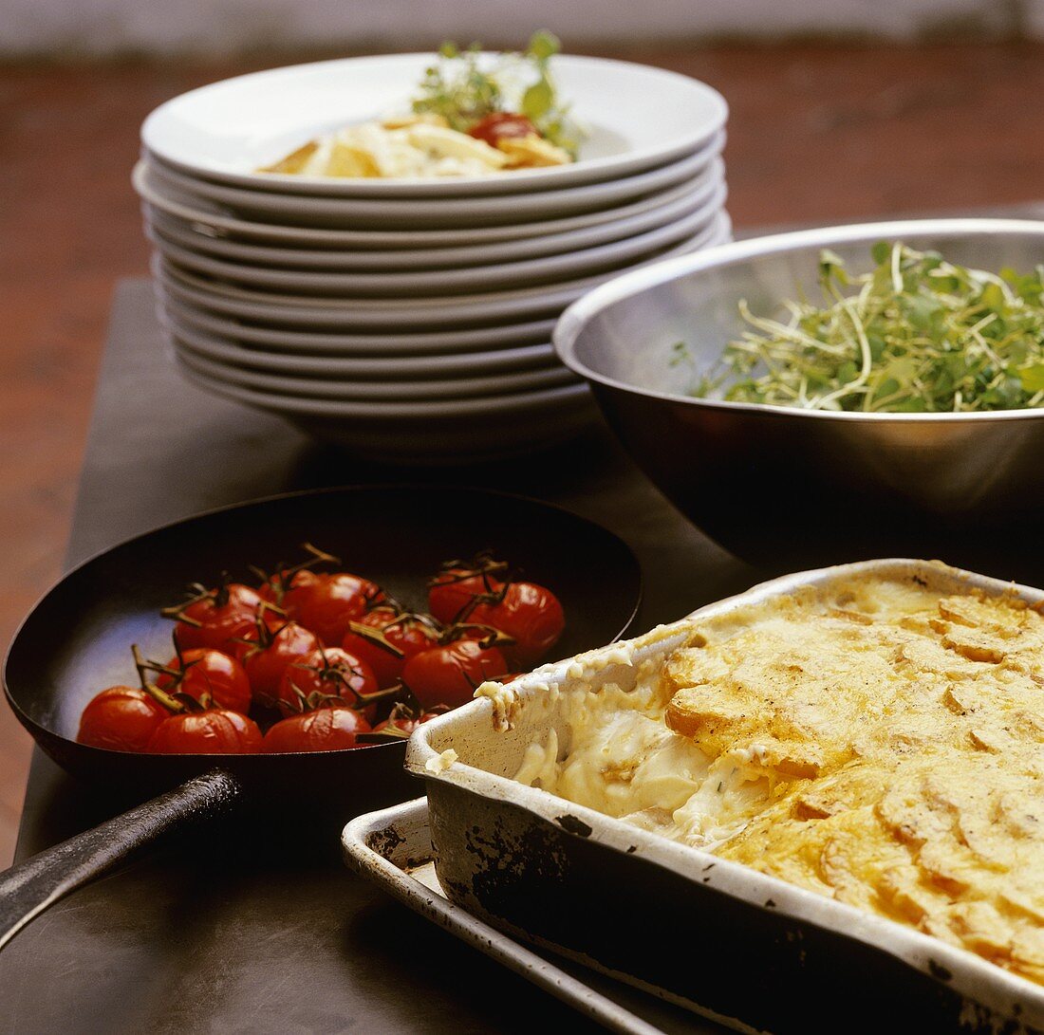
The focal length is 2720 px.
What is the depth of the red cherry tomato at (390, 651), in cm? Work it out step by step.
Edge pixels: (437, 624), (379, 687)
Real span ≈ 3.7 cm
Apparent span = √((437 − 379)² + (687 − 624)²) = 86 px
Depth = focal length × real span / apparent span = 2720 × 3.7 / 86 = 117.0 cm
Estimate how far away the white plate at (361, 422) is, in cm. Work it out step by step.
Edge pixels: (196, 385), (597, 411)
Real span ≈ 20.2 cm
Apparent span = √((597 − 196)² + (411 − 385)²) = 402 px
Depth = focal length × real span / apparent span = 2720 × 20.2 / 402 = 136.7 cm
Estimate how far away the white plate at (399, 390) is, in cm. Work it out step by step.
Edge pixels: (171, 351), (578, 382)
Real span ≈ 20.1 cm
Apparent span = √((578 − 171)² + (382 − 351)²) = 408 px
Depth = focal length × real span / apparent span = 2720 × 20.1 / 408 = 134.0 cm
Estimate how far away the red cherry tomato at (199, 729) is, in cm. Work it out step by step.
Edge pixels: (151, 737), (262, 737)
Real span ≈ 4.5 cm
Apparent span = 262 − 151 = 111 px
Depth = focal length × real span / apparent span = 2720 × 4.5 / 111 = 110.3 cm
